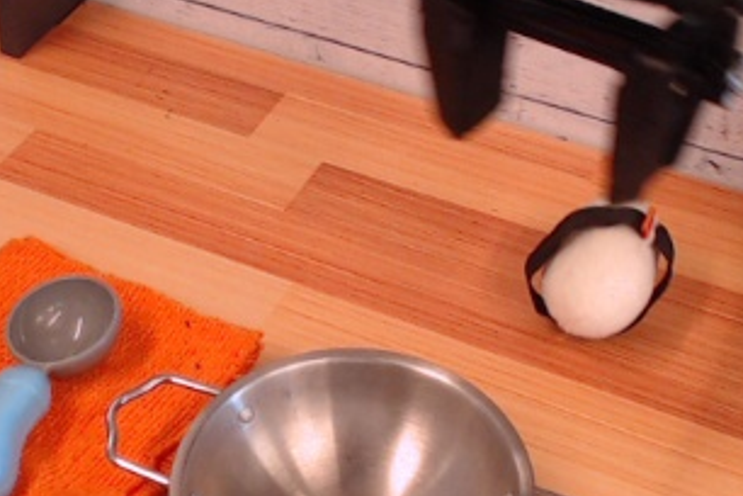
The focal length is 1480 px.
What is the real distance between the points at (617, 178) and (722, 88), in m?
0.042
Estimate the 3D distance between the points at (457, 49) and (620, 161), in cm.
5.6
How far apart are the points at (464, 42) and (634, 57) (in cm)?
5.5
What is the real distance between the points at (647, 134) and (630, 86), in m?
0.015
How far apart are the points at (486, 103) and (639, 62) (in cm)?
7.2
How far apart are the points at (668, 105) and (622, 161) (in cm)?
2.6
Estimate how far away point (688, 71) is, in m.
0.383
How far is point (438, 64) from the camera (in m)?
0.430
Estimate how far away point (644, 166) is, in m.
0.403
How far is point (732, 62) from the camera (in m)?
0.382
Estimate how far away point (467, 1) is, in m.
0.412
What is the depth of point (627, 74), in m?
0.386
